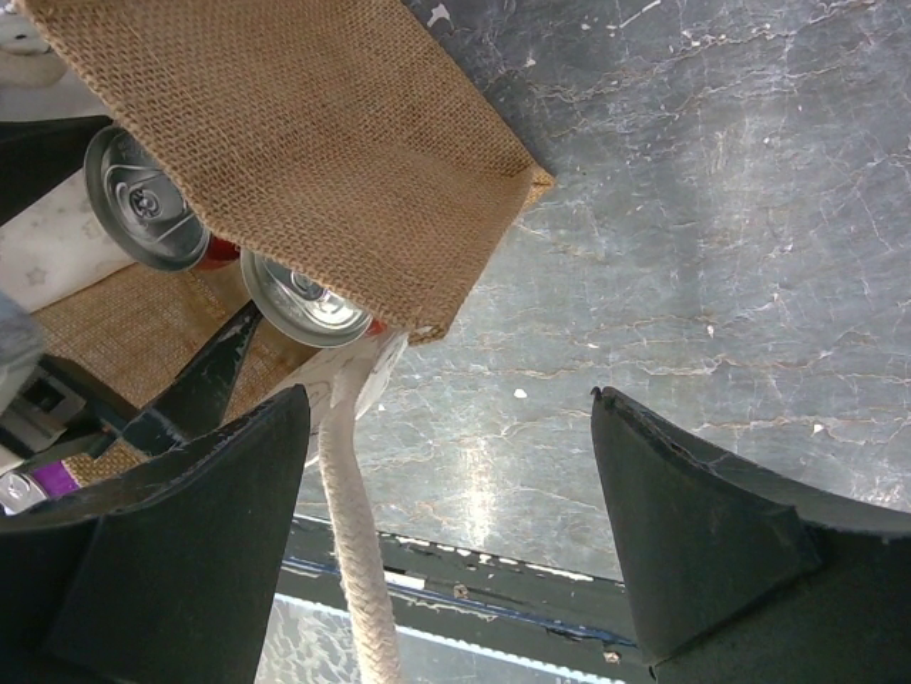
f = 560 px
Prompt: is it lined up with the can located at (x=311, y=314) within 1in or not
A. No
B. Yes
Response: A

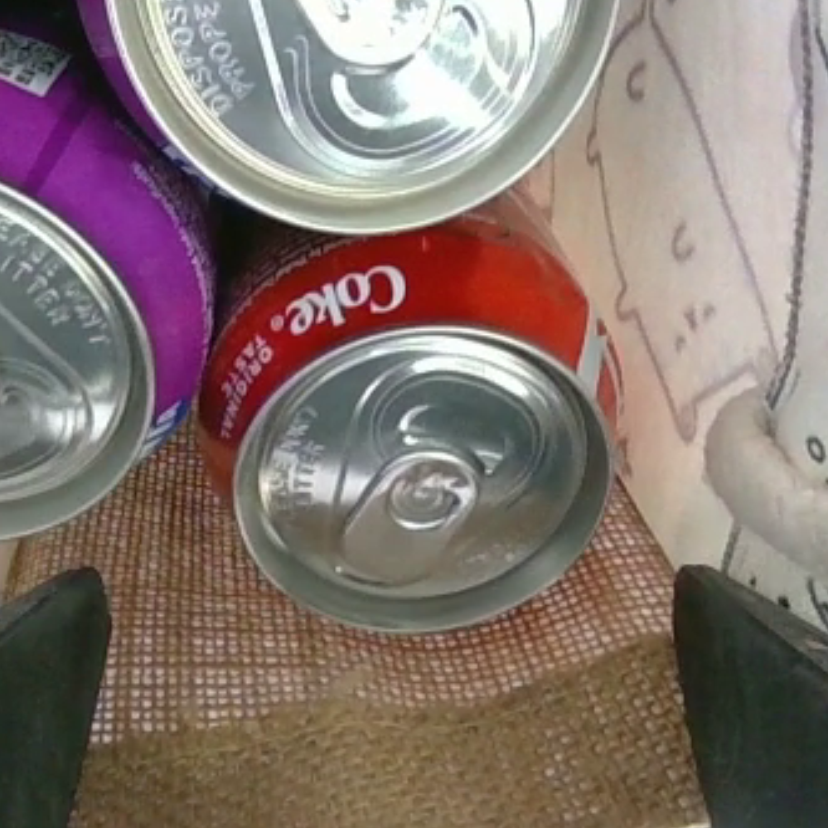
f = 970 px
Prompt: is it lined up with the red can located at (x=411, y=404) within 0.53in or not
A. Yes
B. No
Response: B

